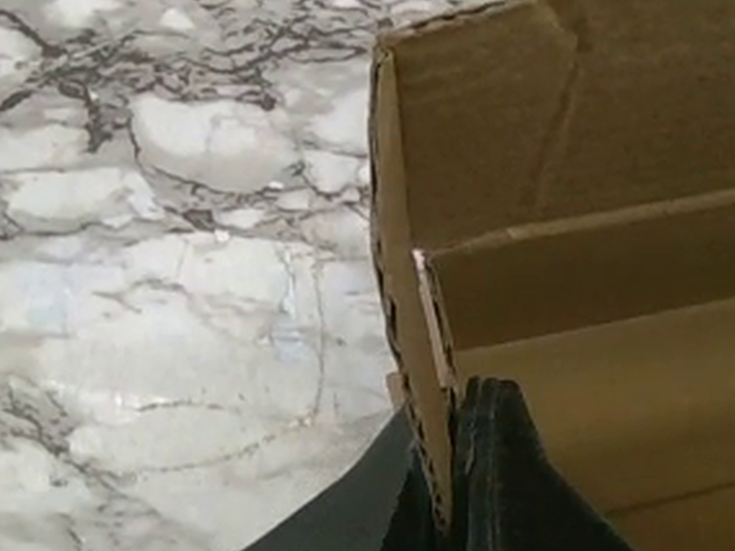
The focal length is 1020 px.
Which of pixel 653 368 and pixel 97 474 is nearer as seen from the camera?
pixel 653 368

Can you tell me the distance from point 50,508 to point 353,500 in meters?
0.158

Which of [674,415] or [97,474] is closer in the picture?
[674,415]

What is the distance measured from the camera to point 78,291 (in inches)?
9.72

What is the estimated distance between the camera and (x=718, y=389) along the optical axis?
21.5 centimetres

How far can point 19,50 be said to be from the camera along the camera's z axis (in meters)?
0.260

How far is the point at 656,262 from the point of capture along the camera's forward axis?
0.181 meters

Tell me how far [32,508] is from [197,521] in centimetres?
3.6

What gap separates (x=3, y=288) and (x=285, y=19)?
0.093 m

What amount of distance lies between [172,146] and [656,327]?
4.87 inches

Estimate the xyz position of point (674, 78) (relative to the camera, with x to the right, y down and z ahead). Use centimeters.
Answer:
(3.9, -2.5, 12.5)

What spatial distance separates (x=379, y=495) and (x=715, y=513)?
143 mm

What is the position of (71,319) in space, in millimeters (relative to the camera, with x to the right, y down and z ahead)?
(-67, 10, 246)

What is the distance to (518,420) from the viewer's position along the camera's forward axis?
12.1 centimetres

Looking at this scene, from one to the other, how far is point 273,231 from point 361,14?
0.200 feet

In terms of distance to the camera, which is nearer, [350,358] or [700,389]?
[700,389]

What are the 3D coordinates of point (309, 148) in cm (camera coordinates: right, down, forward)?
(-1.4, -3.1, 25.3)

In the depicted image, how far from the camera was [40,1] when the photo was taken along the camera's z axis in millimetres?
263

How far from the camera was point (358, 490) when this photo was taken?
100 millimetres

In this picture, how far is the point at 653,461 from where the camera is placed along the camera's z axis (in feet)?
0.712

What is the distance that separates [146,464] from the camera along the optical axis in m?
0.238
